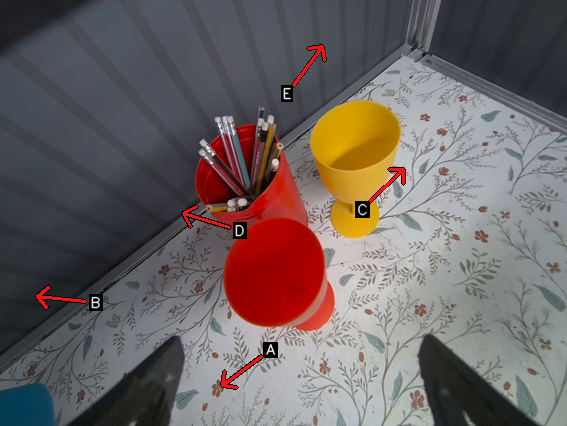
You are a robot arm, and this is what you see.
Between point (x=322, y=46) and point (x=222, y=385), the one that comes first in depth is point (x=222, y=385).
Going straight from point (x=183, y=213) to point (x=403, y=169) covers 16.2 in.
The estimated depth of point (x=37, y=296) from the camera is 16.7 in.
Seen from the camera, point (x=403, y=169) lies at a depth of 14.8 in.
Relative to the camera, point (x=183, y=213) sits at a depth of 19.1 in.
